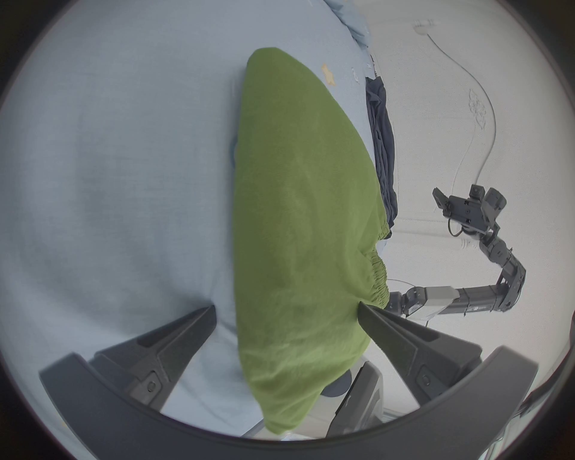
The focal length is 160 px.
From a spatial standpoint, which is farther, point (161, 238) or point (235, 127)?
point (235, 127)

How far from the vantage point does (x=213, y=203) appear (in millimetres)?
75

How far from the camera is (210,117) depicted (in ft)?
0.215

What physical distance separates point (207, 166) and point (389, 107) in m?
1.036

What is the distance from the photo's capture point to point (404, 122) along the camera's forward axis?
59.0 centimetres

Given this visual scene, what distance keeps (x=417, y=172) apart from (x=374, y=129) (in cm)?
49.2

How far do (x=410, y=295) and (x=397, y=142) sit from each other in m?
0.750

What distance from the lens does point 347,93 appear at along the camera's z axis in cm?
21.7

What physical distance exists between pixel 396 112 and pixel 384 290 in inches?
36.75

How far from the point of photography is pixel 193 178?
0.214 feet

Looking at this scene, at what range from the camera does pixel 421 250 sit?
669 mm

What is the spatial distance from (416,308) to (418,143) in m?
0.776

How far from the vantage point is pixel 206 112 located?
6.4 cm

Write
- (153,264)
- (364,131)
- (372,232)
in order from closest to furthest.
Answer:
(153,264), (372,232), (364,131)

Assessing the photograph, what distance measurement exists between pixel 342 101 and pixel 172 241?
0.942ft

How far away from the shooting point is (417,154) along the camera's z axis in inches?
23.44

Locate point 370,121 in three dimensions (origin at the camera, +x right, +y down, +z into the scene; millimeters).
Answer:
(243, -312, 356)

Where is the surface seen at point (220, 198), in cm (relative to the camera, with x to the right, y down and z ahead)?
(-3.5, -1.7, 7.8)

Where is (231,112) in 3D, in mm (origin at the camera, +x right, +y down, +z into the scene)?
(-32, -68, 74)

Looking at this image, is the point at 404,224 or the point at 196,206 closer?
the point at 196,206

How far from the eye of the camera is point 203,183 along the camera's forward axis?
0.070m

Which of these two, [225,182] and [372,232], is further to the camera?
[372,232]

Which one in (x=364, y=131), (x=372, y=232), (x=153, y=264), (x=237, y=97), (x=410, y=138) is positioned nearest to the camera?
(x=153, y=264)
